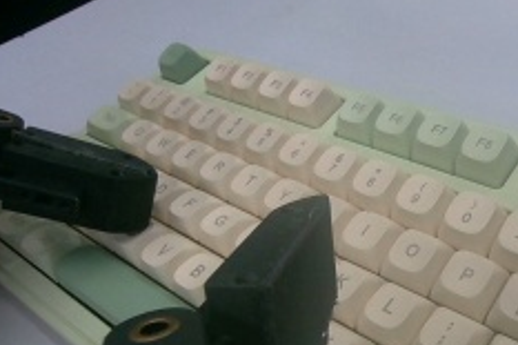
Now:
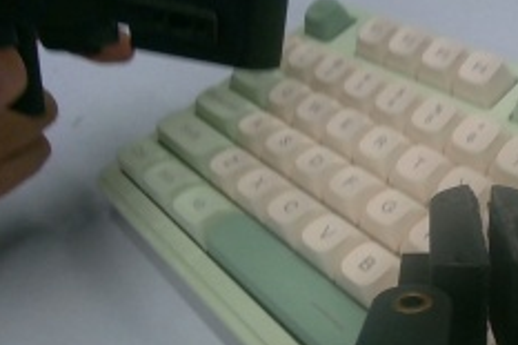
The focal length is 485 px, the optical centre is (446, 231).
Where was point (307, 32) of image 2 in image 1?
[163, 76]
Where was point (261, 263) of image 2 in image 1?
[103, 285]
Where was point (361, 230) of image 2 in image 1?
[197, 243]
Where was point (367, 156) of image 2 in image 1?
[207, 180]
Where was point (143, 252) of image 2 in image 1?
[2, 297]
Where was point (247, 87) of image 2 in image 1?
[103, 132]
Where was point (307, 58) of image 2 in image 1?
[158, 100]
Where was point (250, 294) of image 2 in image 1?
[95, 315]
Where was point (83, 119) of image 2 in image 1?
out of view
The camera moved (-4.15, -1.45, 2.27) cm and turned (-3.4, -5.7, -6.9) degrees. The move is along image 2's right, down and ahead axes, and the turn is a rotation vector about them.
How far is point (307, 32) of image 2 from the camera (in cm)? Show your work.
Same point in image 1: (163, 76)
Lens distortion: small
Corrected for the turn = (163, 76) rotated by (3.4, 5.7, 6.9) degrees = (240, 23)
Disparity in x = 240 − 307 = -67 px
Pixels from centre = 240 − 446 = -206 px
Depth = (focal length × move right − pixels from centre × move ahead) / disparity = (485 × (-4.15) − (-206) × 2.27) / (-67) = (-2012.75 − (-467.62)) / (-67) = -1545.13 / (-67) = 23.1 cm
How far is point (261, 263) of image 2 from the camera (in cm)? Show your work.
Same point in image 1: (103, 285)
Lens distortion: small
Corrected for the turn = (103, 285) rotated by (3.4, 5.7, 6.9) degrees = (169, 218)
Disparity in x = 169 − 261 = -92 px
Pixels from centre = 169 − 446 = -277 px
Depth = (focal length × move right − pixels from centre × move ahead) / disparity = (485 × (-4.15) − (-277) × 2.27) / (-92) = (-2012.75 − (-628.79)) / (-92) = -1383.96 / (-92) = 15.0 cm
